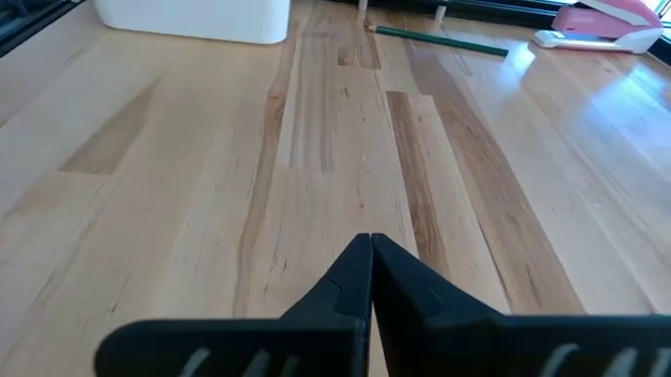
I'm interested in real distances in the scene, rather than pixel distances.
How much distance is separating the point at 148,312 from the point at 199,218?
5.6 centimetres

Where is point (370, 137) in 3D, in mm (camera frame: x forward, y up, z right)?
(262, 39, 22)

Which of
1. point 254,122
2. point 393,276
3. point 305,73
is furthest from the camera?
point 305,73

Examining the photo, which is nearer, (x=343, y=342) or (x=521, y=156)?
(x=343, y=342)

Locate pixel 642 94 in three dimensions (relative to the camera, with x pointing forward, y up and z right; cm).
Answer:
(38.2, 10.7, 34.0)

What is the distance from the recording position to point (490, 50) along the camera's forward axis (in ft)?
1.326

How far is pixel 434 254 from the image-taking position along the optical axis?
0.195 m

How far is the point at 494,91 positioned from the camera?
1.116ft

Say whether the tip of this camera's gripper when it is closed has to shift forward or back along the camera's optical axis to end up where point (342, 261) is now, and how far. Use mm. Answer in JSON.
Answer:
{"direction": "back", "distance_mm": 26}

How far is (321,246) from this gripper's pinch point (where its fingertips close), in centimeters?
8.4

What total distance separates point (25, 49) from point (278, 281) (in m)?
0.307

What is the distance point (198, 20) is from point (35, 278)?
26.0 centimetres

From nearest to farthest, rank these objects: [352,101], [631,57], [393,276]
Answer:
[393,276] → [352,101] → [631,57]

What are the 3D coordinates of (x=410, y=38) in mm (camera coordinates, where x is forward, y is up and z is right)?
(405, 180, 82)

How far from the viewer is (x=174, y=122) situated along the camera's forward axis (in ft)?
0.802

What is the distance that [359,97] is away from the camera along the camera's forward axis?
11.80 inches

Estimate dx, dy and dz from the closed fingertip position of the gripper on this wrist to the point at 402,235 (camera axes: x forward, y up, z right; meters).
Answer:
(0.092, -0.009, 0.025)

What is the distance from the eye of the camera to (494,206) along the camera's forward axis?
0.227 m

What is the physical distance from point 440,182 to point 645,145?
8.80 inches

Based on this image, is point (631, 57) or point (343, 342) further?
point (631, 57)

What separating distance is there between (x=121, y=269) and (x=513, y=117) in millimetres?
321

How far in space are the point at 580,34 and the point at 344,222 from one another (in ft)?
1.447

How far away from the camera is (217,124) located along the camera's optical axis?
0.249 meters

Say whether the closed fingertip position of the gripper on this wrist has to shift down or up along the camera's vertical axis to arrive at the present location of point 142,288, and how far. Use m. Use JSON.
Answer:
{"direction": "down", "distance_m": 0.029}

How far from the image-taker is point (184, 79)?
284 millimetres

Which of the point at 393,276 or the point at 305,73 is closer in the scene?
the point at 393,276

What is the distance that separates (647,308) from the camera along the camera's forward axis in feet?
0.616
